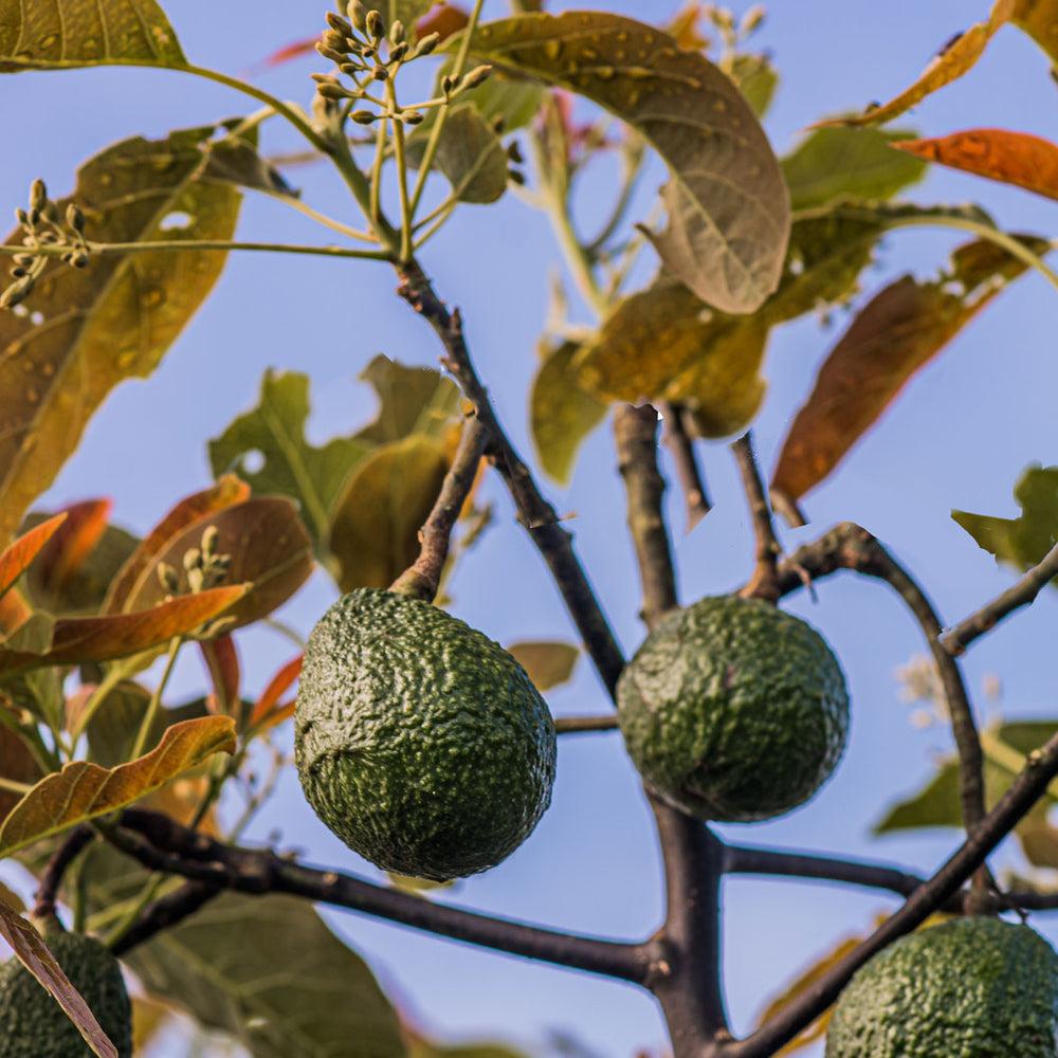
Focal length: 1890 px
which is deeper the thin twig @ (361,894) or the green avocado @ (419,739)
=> the thin twig
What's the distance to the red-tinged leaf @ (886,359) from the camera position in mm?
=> 733 mm
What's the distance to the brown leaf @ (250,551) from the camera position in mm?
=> 637 mm
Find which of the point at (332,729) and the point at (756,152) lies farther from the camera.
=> the point at (756,152)
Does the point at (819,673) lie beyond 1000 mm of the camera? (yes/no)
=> no
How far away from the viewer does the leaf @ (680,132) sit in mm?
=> 627 mm
